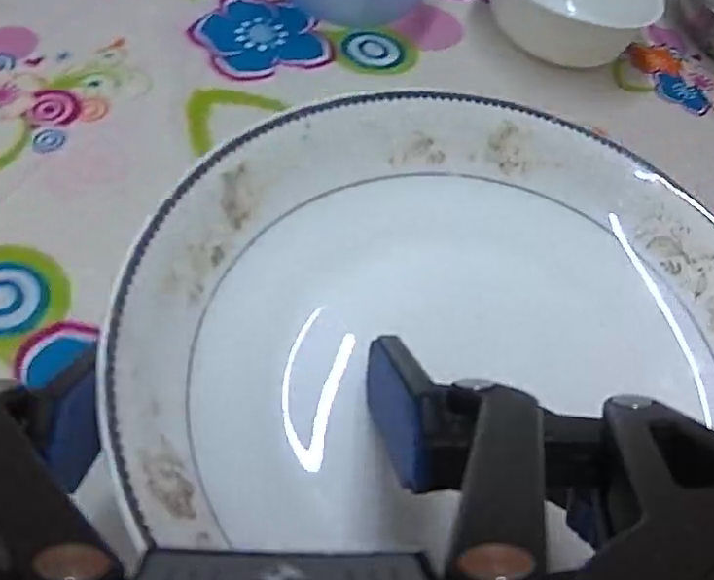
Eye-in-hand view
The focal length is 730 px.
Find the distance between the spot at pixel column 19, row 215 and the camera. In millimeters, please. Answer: Approximately 269mm
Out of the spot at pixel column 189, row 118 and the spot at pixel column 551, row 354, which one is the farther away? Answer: The spot at pixel column 189, row 118
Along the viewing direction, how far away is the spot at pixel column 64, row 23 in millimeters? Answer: Approximately 345mm
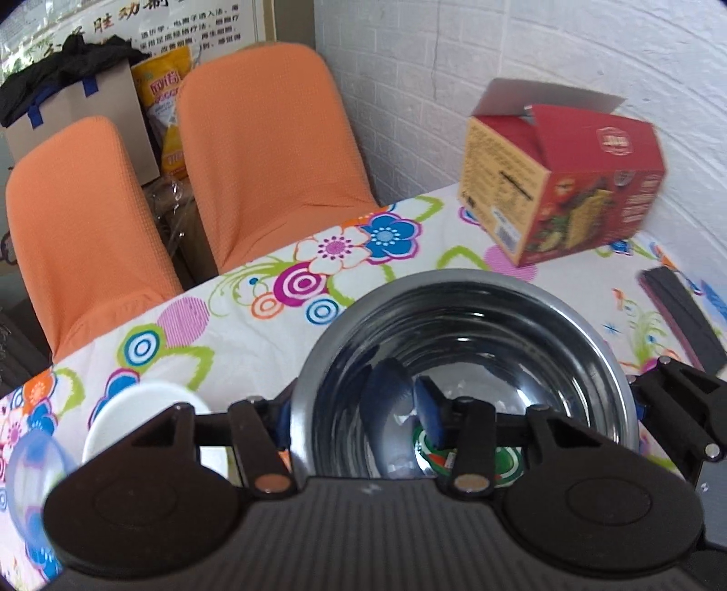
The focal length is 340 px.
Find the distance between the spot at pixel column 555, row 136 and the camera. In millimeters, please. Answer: Approximately 215mm
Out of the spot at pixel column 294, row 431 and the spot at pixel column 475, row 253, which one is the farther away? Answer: The spot at pixel column 475, row 253
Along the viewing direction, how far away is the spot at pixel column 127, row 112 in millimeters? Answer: Approximately 570mm
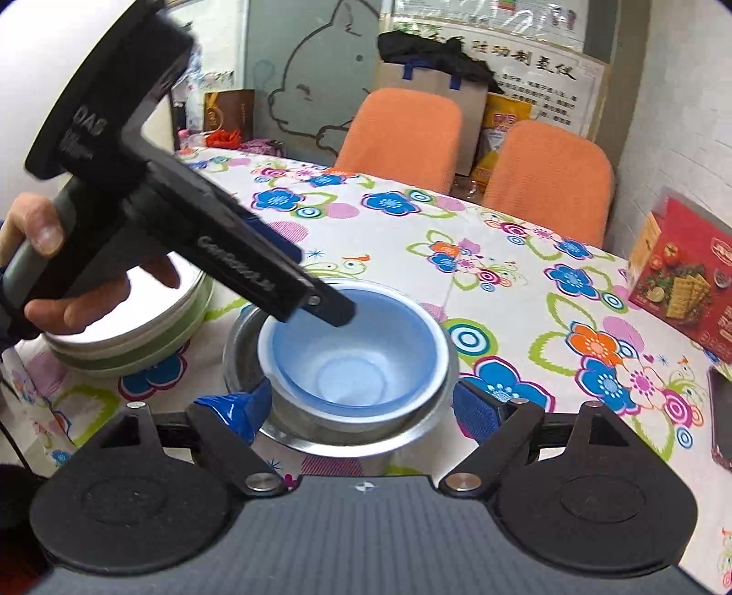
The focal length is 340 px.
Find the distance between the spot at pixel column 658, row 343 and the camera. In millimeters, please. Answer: Approximately 291mm
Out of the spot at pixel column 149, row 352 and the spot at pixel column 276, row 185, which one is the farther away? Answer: The spot at pixel column 276, row 185
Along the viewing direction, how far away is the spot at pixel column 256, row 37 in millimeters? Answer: Approximately 1325mm
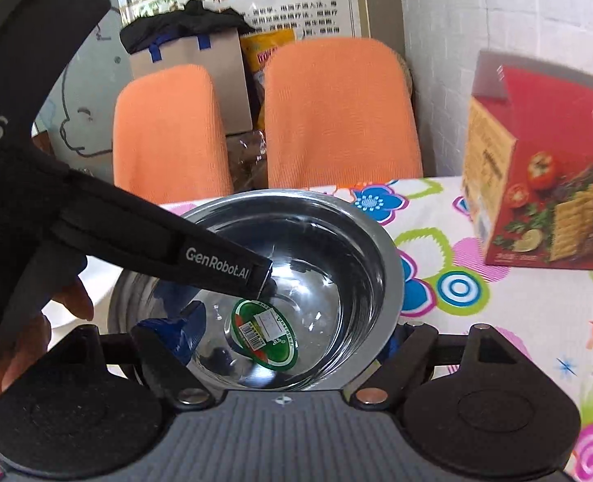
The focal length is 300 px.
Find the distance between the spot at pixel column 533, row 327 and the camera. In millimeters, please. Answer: Approximately 160mm
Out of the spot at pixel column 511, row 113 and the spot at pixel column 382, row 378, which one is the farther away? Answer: The spot at pixel column 511, row 113
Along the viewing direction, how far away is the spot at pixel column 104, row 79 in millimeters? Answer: Approximately 1027mm
